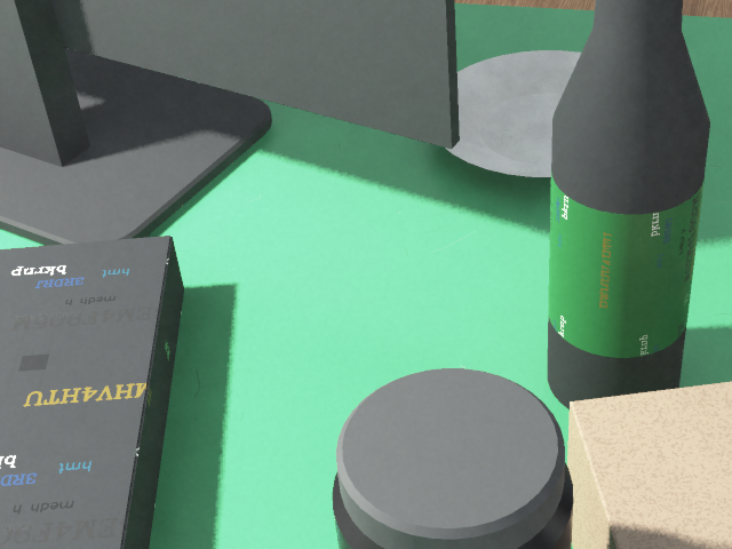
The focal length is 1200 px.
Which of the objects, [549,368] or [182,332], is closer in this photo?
[549,368]

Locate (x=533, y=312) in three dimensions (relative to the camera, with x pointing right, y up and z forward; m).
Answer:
(0.083, -0.019, 0.592)

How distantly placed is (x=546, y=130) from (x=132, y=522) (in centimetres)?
35.9

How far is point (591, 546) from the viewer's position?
0.439 m

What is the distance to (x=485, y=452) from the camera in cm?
33.8

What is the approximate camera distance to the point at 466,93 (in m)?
0.734

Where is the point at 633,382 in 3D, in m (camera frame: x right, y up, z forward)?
(0.114, -0.046, 0.515)

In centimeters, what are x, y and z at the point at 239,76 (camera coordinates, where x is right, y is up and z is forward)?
(-6.6, 10.3, 62.2)

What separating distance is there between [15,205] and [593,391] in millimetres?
351

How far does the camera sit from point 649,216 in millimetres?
459

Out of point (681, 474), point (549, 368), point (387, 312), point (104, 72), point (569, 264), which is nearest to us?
point (681, 474)

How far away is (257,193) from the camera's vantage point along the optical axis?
690 mm

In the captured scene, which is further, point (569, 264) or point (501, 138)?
point (501, 138)

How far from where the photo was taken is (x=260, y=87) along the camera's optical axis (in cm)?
61.9

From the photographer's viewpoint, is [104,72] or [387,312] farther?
[104,72]

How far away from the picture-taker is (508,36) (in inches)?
31.92

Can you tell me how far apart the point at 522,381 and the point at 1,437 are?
23.2 cm

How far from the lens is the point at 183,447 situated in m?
0.540

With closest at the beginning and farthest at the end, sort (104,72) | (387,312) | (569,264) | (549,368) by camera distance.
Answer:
1. (569,264)
2. (549,368)
3. (387,312)
4. (104,72)

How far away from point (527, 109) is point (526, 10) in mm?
136

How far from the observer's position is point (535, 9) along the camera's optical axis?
837mm

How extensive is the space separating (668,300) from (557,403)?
0.263 ft

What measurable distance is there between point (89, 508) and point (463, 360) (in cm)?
19.1
